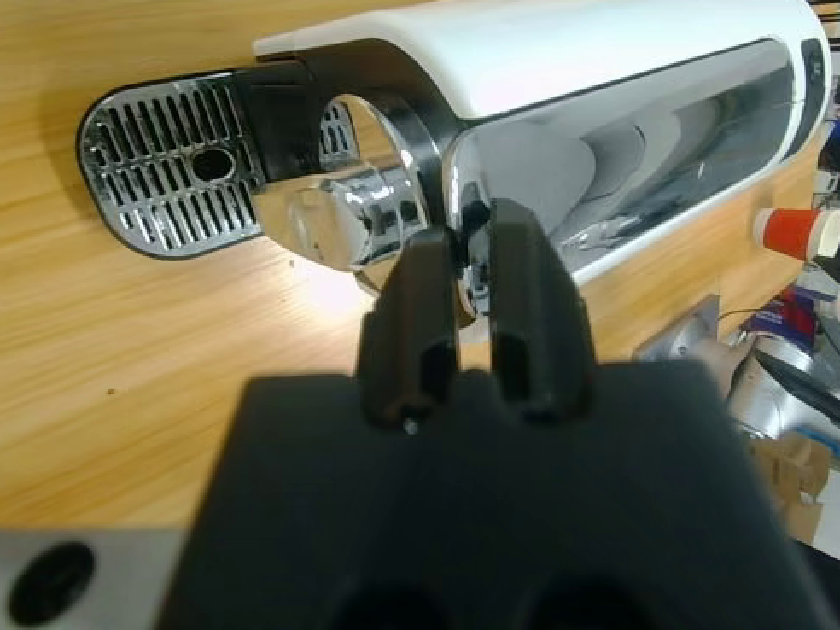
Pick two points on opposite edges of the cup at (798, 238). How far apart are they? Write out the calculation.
Physical size ≈ 6.6 cm
Edge pixels: (798, 210), (798, 258)
Size in pixels = 258 − 210 = 48 px
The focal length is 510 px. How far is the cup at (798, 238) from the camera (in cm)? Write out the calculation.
Depth = focal length × physical size ÷ size in pixels = 510 × 6.6 ÷ 48 = 70.1 cm
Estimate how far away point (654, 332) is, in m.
0.638
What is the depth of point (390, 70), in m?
0.139
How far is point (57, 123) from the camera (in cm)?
23.0
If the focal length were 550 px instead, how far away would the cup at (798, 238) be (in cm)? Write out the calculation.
Depth = focal length × physical size ÷ size in pixels = 550 × 6.6 ÷ 48 = 75.6 cm
